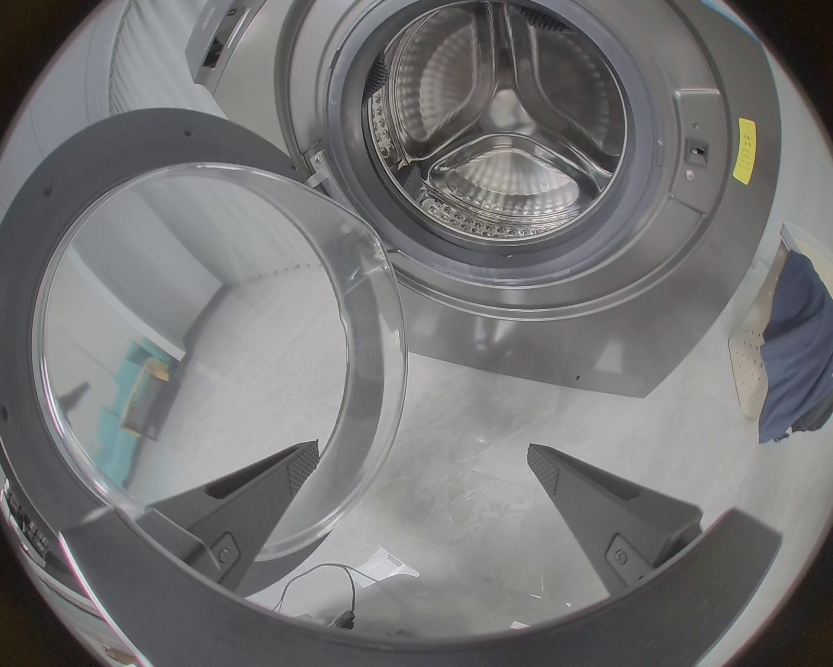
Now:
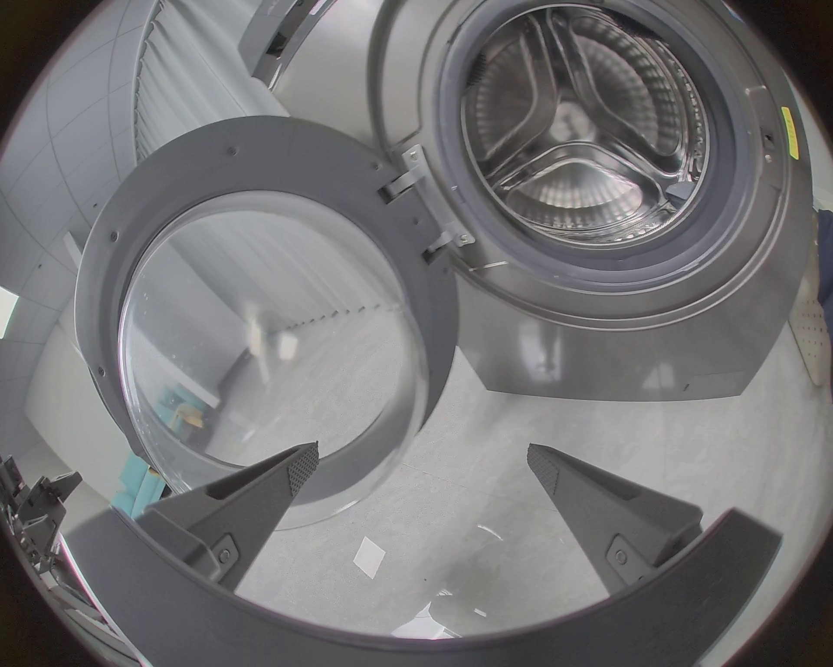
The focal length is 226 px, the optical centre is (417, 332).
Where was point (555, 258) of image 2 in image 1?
[437, 251]
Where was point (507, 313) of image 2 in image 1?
[407, 291]
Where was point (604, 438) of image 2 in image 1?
[499, 407]
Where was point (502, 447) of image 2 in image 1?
[415, 402]
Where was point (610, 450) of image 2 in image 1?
[502, 419]
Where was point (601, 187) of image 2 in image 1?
[539, 178]
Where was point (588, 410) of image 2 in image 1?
[492, 380]
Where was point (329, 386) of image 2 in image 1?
[284, 338]
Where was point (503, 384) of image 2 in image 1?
[420, 348]
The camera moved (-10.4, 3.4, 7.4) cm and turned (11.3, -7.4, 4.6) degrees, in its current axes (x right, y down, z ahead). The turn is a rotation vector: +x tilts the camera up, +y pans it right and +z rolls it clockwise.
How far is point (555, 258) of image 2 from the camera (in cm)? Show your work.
Match in image 1: (437, 251)
Lens distortion: too large to triangulate
Depth by eye ≈ 23.8 cm
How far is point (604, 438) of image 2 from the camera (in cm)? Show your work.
Match in image 1: (499, 407)
Lens distortion: too large to triangulate
Depth by eye ≈ 33.7 cm
